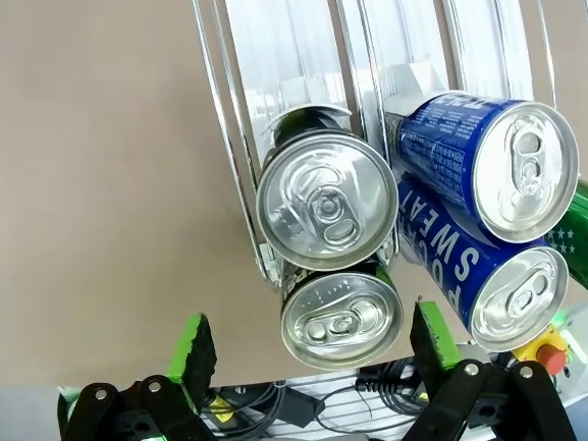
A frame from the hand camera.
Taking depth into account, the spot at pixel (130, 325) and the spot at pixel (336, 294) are 23cm apart.
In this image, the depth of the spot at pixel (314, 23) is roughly 21cm.
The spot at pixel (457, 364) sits 10cm from the camera.
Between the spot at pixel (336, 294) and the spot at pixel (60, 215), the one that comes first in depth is the spot at pixel (336, 294).
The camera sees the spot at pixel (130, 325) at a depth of 30cm.
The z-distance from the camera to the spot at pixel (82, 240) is 27cm.
